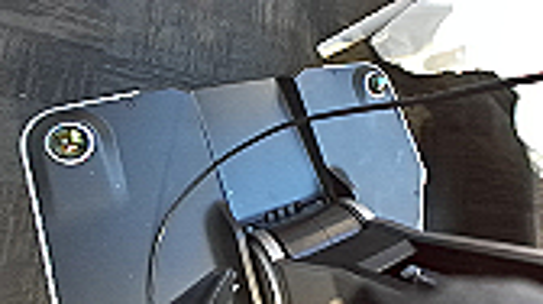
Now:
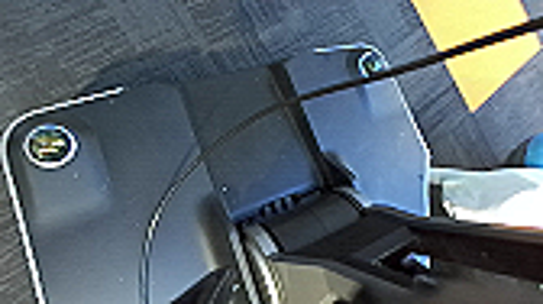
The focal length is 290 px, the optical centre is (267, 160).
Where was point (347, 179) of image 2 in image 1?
[350, 192]
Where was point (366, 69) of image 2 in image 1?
[371, 86]
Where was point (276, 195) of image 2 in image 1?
[280, 202]
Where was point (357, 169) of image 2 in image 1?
[356, 182]
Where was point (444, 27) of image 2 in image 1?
hidden
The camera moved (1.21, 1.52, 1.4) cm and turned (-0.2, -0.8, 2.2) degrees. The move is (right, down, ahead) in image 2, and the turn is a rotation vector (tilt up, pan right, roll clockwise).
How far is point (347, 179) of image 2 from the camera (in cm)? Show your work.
Match in image 1: (350, 192)
Lens distortion: small
With the camera's turn undone = (350, 192) rotated by (0.2, 0.8, -2.2) degrees = (356, 188)
Disparity in x = 356 - 347 = 9 px, too small to triangulate
Depth ≈ 47.9 cm
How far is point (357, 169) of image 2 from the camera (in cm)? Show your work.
Match in image 1: (356, 182)
Lens distortion: small
With the camera's turn undone = (356, 182) rotated by (0.2, 0.8, -2.2) degrees = (361, 178)
Disparity in y = 178 - 169 = 9 px, too small to triangulate
Depth ≈ 50.3 cm
